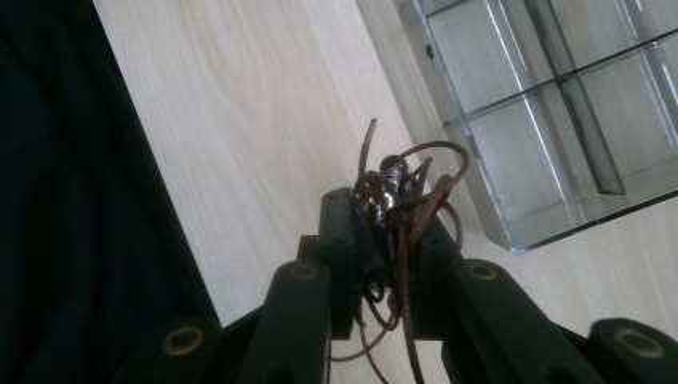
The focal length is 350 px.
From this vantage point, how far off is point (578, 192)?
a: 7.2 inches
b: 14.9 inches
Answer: a
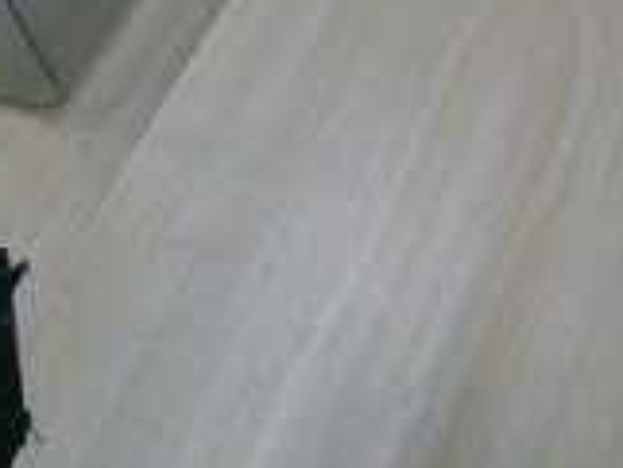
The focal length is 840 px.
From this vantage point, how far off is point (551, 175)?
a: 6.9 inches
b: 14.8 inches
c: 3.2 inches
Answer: a
